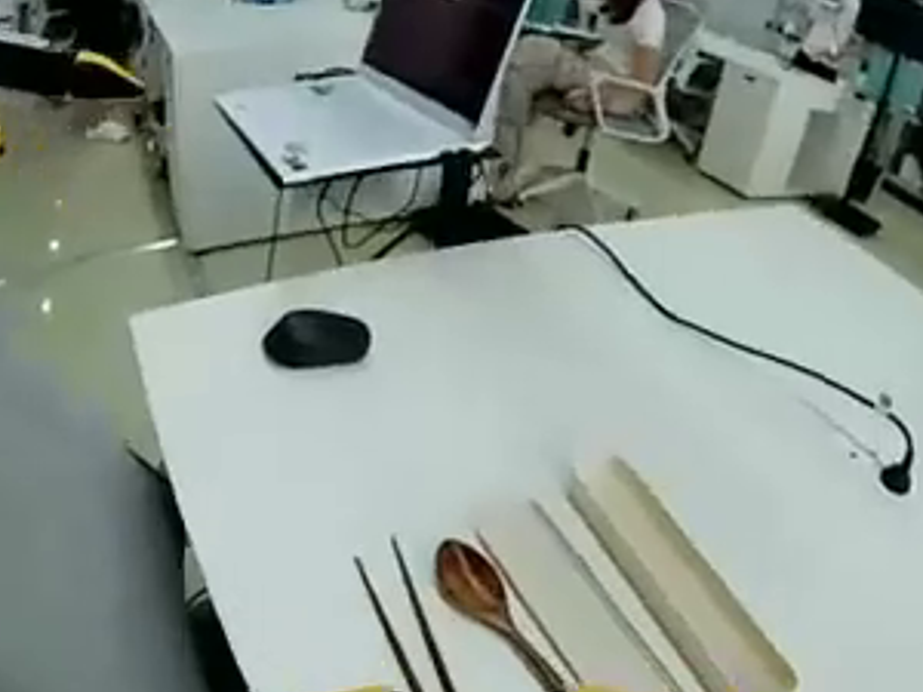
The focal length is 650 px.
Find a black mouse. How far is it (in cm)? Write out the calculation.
Position in the image: (318, 336)
Endpoints: (266, 338), (370, 338)
Span in the image = 370 - 266 = 104 px
True span ≈ 9.8 cm
Distance = focal length × true span / span in the image = 650 × 9.8 / 104 = 61.3 cm
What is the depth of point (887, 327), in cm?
83.8
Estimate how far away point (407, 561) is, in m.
0.445
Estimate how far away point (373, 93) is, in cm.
88.8
